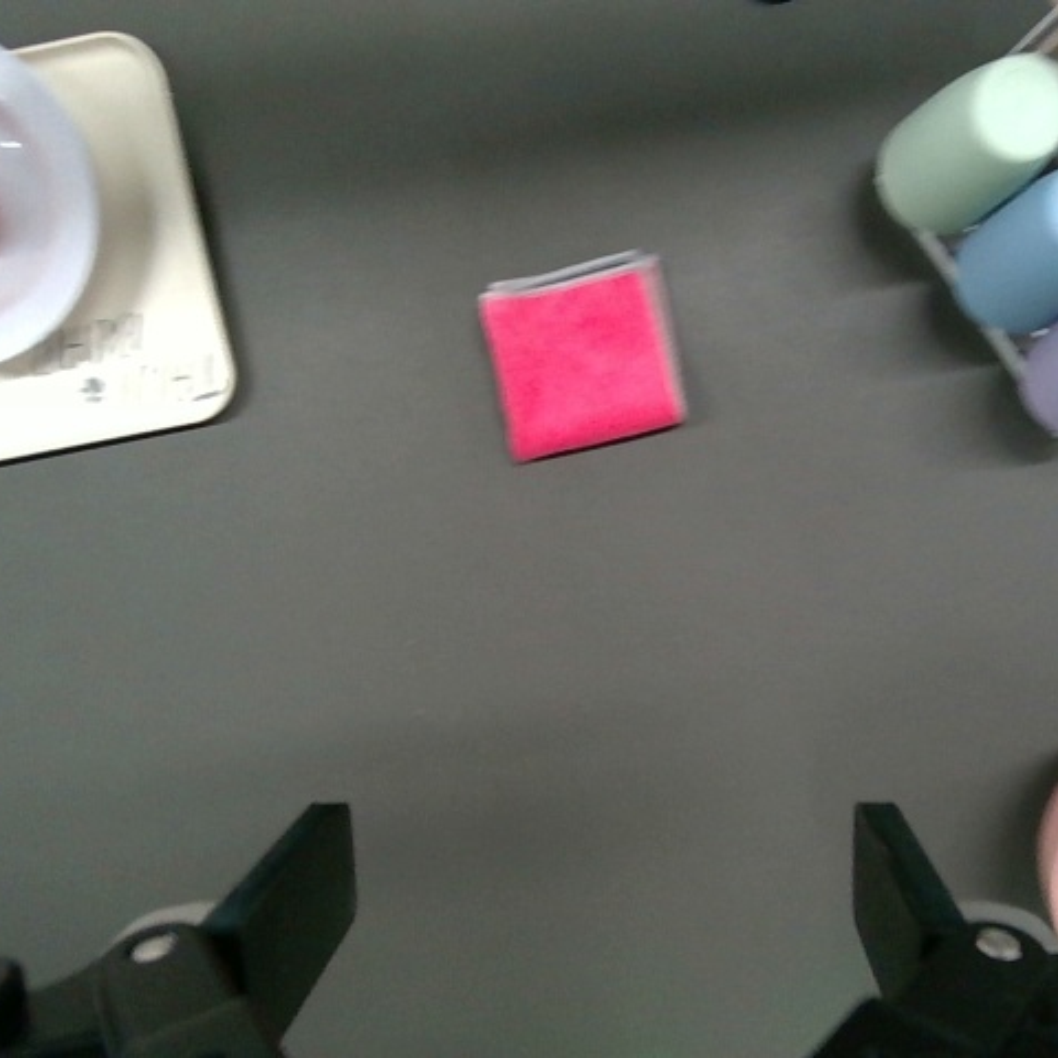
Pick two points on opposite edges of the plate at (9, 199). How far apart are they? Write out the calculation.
Physical size: about 19.6 cm
Opposite edges: (15, 58), (15, 355)
Size in pixels = 355 - 58 = 297 px
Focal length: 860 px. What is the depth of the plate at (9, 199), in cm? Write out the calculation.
Depth = focal length * physical size / size in pixels = 860 * 19.6 / 297 = 56.8 cm
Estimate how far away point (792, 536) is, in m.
0.607
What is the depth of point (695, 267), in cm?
58.9
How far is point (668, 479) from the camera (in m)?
0.605
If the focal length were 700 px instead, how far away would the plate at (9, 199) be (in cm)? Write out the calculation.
Depth = focal length * physical size / size in pixels = 700 * 19.6 / 297 = 46.2 cm
